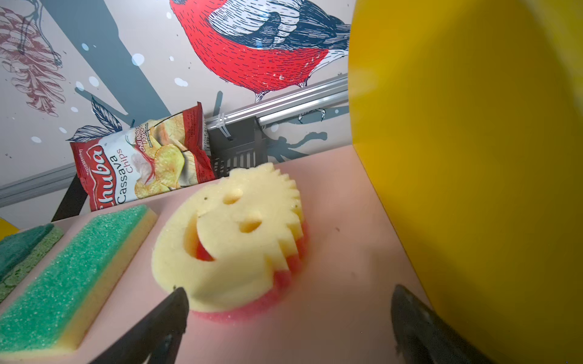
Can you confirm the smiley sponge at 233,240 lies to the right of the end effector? No
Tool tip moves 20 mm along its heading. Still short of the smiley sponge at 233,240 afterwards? Yes
